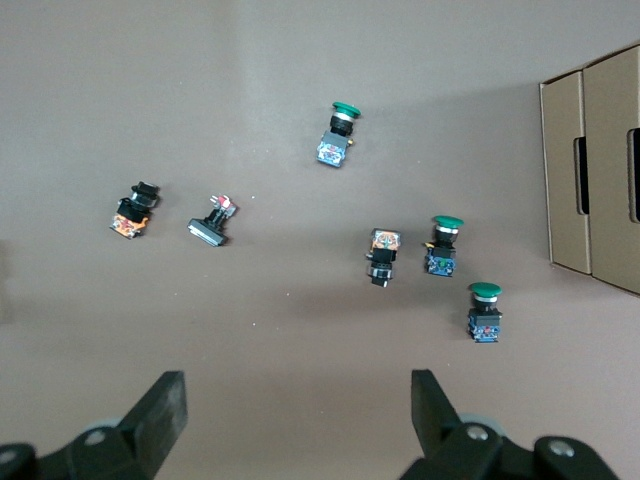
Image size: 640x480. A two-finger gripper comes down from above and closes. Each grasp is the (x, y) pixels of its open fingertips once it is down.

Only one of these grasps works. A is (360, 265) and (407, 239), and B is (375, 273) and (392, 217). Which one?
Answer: A

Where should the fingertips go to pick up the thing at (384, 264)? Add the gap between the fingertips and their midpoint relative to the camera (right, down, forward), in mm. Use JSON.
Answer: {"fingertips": [[358, 252], [400, 259]], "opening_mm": 59, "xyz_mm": [79, 20, 535]}

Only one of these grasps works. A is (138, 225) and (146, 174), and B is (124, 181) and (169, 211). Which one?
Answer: B

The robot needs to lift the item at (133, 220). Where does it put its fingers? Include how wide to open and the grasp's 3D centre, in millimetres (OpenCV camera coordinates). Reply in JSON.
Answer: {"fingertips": [[118, 196], [158, 220]], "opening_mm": 63, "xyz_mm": [-255, -46, 534]}

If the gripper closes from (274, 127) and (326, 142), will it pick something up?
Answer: No

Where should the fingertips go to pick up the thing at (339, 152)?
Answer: [[318, 129], [359, 143]]

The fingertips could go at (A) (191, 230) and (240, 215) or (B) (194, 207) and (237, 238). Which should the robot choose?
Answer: B

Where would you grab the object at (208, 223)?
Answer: [[208, 189], [229, 249]]

